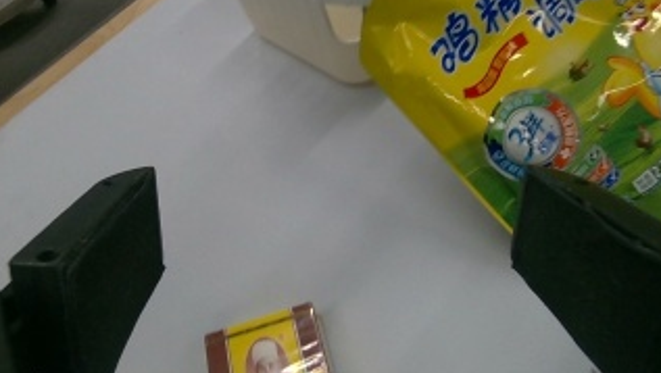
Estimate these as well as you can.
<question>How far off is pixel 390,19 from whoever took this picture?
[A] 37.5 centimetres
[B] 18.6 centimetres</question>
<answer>B</answer>
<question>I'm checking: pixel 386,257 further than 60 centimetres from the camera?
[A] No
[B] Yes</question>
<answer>A</answer>
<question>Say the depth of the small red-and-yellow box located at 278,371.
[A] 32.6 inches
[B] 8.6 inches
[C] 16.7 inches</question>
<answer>B</answer>
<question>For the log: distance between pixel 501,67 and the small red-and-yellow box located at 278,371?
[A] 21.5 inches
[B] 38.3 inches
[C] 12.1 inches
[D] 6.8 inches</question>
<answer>D</answer>
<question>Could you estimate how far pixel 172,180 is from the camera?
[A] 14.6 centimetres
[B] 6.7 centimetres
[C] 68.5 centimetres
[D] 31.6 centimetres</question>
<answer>D</answer>
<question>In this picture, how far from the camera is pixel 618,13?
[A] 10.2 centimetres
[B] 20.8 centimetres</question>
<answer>B</answer>
